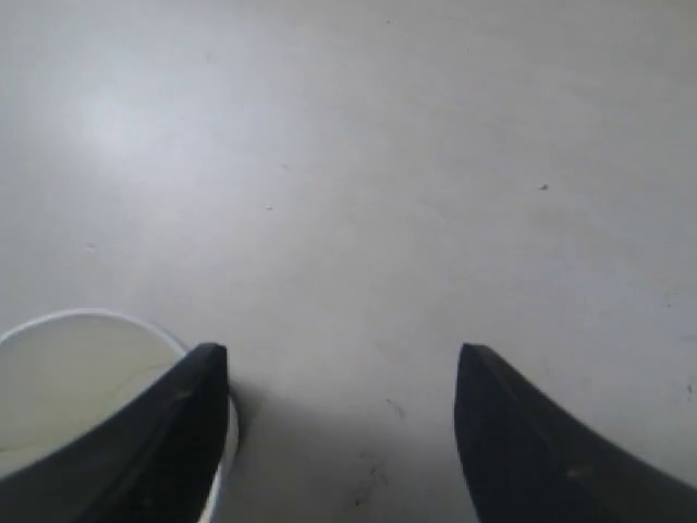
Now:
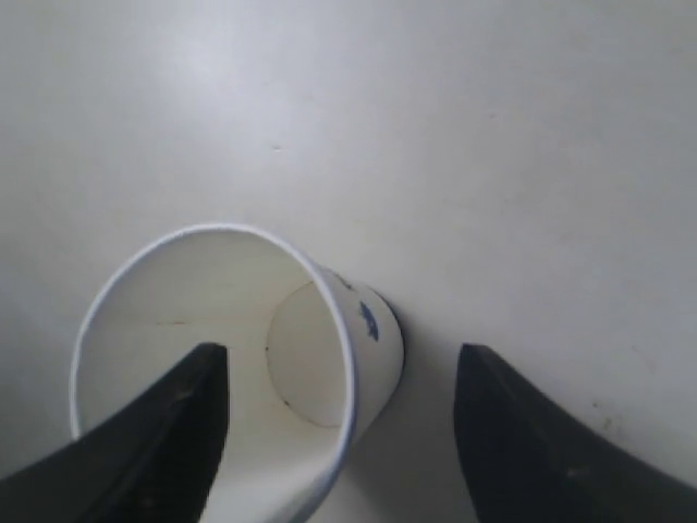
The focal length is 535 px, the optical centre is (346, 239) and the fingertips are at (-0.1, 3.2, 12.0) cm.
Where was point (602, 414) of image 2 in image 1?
[369, 463]
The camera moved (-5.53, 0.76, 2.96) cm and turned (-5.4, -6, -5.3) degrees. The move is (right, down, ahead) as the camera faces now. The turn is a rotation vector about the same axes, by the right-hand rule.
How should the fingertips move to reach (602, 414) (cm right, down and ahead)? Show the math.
Match in image 1: (369, 463)
Lens distortion: small
With the camera's turn undone = (369, 463) rotated by (5.4, 6, 5.3) degrees = (406, 411)
Parallax in x = 406 - 602 = -196 px
Pixels from centre = 406 - 346 = 60 px
Depth = (focal length * move right - pixels from centre * move ahead) / parallax = (535 * (-5.53) - 60 * 2.96) / (-196) = (-2958.55 - 177.6) / (-196) = -3136.15 / (-196) = 16.0 cm
Right of the camera = (x - centre x) * depth / focal length = (602 - 346) * 16.0 / 535 = 7.7 cm
Down from the camera = (y - centre y) * depth / focal length = (414 - 239) * 16.0 / 535 = 5.2 cm
Offset = (right, down, depth) - fingertips = (7.7, 5.2, 16.0) - (-0.1, 3.2, 12.0) = (7.8, 2.0, 4.0) cm
Between the fingers? no
